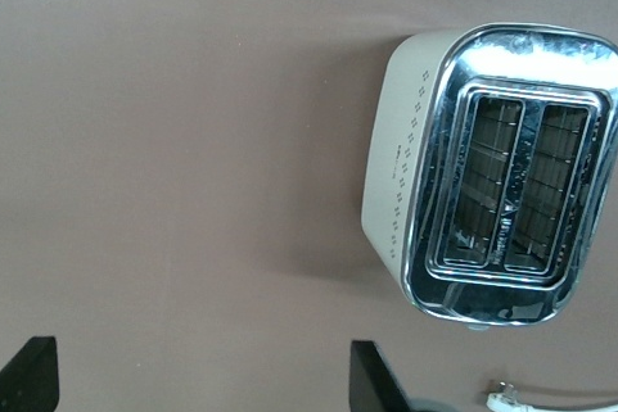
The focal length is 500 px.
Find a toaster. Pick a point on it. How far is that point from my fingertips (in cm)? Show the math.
Where the fingertips would meet: pixel (208, 351), depth ≈ 16.4 cm
Toaster: pixel (501, 117), depth ≈ 41.2 cm
Forward = object depth - fingertip depth = 41.2 - 16.4 = 24.8 cm
Right of the fingertips ≈ 22.8 cm
Down from the fingertips ≈ -10.4 cm
Total distance = √(forward² + right² + down²) = √(24.8² + 22.8² + (-10.4)²) = 35.3 cm
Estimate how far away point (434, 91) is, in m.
0.386
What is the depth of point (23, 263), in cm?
60.5
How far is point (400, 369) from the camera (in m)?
0.631
